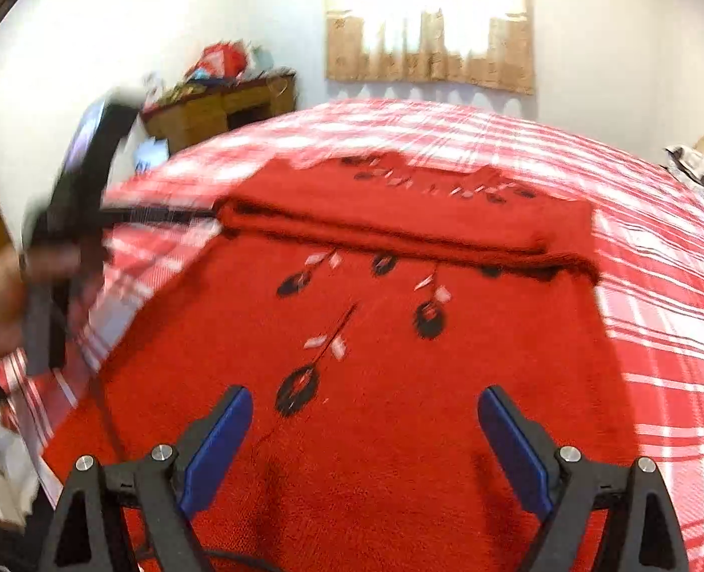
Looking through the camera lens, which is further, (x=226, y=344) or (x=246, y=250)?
(x=246, y=250)

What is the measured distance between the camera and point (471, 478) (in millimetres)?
107

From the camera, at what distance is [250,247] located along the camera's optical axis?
0.262 metres

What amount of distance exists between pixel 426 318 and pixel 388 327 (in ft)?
0.080

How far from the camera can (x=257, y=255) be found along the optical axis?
25.3 cm

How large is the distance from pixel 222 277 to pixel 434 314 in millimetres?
165

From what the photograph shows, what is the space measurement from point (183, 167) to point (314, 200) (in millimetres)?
431

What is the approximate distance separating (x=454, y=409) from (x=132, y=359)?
0.211 meters

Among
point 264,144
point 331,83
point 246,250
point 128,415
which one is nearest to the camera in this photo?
point 128,415

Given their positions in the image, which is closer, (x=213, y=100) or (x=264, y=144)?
(x=264, y=144)

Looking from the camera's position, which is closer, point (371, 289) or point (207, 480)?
point (207, 480)

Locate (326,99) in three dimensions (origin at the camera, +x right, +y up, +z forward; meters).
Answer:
(-0.217, 1.510, 2.159)

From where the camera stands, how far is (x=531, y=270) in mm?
210

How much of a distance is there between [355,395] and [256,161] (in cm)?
49.3

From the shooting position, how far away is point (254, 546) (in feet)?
0.296

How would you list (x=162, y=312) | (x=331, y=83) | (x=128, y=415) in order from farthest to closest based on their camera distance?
(x=331, y=83), (x=162, y=312), (x=128, y=415)

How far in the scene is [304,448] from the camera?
0.416 ft

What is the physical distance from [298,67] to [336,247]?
8.443 feet

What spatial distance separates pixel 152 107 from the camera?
1.447 metres

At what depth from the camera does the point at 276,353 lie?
0.171 metres

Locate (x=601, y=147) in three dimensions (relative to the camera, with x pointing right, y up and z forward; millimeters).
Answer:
(886, 520, 753)

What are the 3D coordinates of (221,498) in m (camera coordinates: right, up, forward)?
(-0.062, -0.096, 0.107)

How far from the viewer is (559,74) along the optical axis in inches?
50.01
